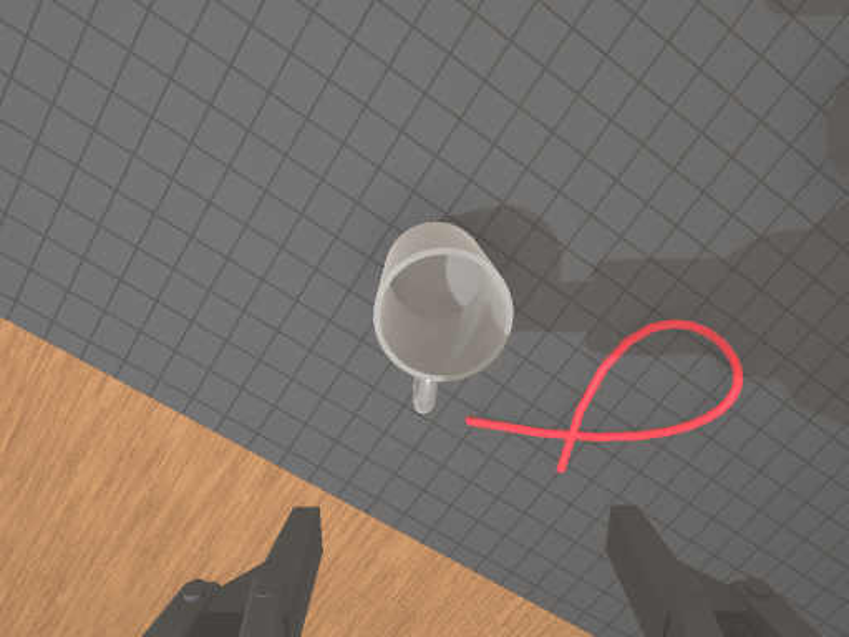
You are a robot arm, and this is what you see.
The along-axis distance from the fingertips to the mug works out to 21.5 centimetres.
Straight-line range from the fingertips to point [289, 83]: 27.4 centimetres.
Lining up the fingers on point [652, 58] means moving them 12.5 centimetres right and 15.1 centimetres up.
